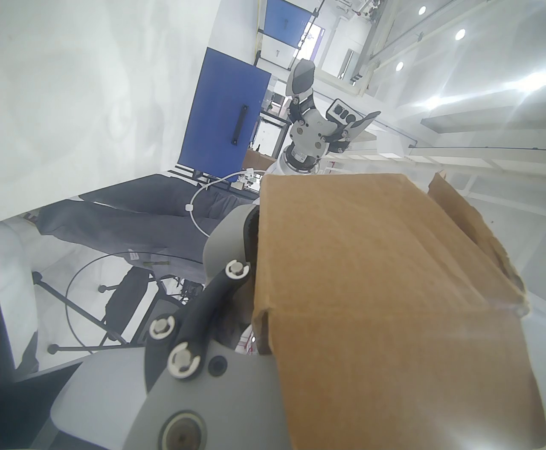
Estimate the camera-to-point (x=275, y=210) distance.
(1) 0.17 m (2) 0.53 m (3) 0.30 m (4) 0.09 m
4
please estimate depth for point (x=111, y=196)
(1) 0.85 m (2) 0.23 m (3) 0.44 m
1
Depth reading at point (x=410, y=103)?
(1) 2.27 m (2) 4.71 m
2
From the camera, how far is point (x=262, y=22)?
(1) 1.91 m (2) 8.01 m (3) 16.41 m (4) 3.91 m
4
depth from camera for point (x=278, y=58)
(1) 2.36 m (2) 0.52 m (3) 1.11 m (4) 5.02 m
4
